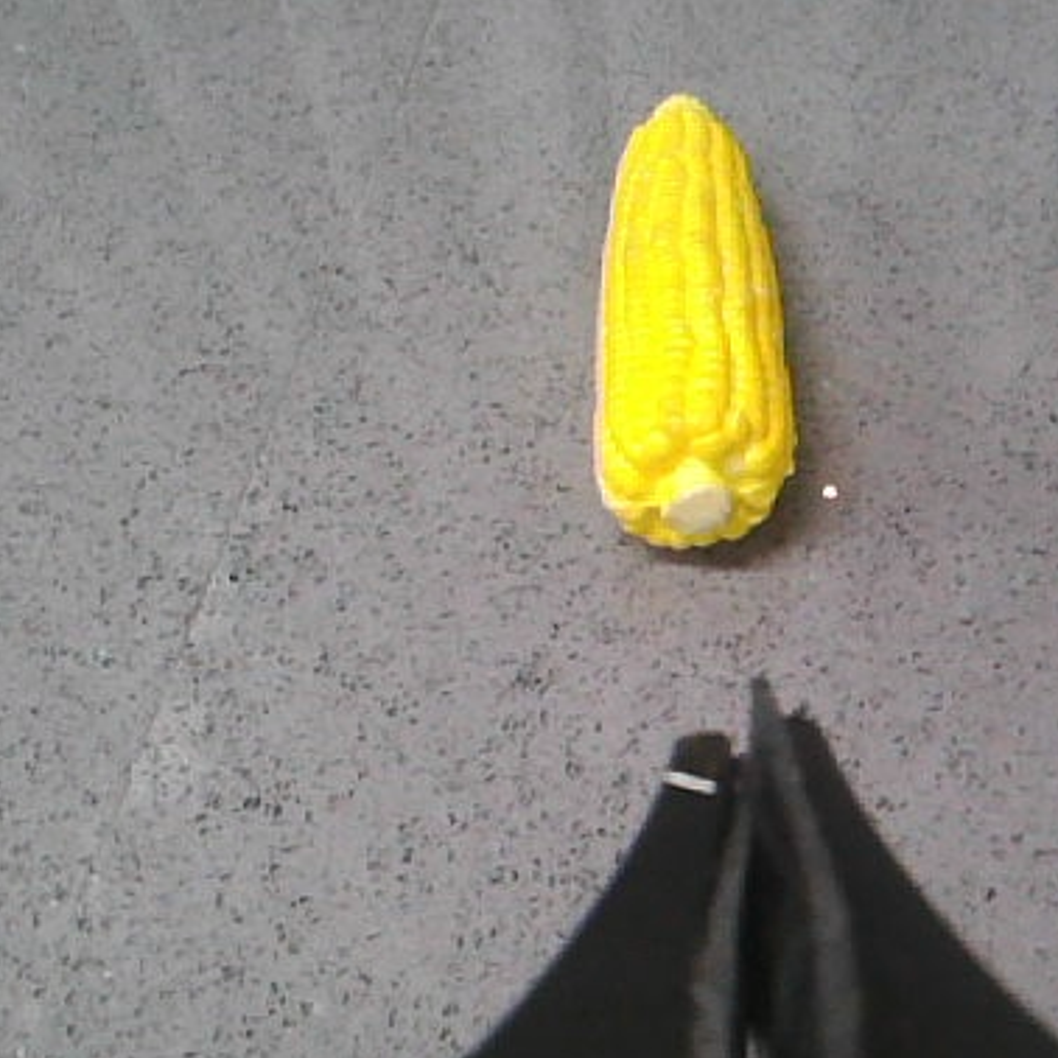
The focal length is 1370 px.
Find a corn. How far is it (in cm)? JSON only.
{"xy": [692, 376], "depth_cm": 32.3}
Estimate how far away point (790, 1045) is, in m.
0.078
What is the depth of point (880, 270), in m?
0.424
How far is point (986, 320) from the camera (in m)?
0.406
